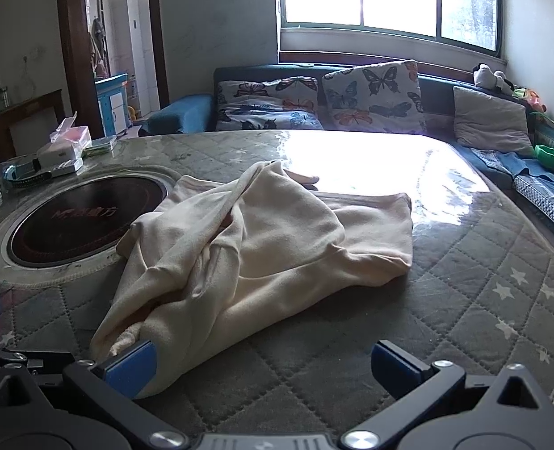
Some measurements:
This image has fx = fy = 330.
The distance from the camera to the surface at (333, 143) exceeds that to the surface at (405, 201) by 9.1 inches.
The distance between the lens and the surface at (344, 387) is 6.9 inches.
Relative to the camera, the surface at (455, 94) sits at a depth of 72.9 inches.
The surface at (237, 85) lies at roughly 74.7 inches from the camera.
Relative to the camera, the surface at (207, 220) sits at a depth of 9.5 inches.
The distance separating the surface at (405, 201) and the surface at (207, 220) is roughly 8.5 inches.
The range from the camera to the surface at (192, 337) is 6.9 inches.
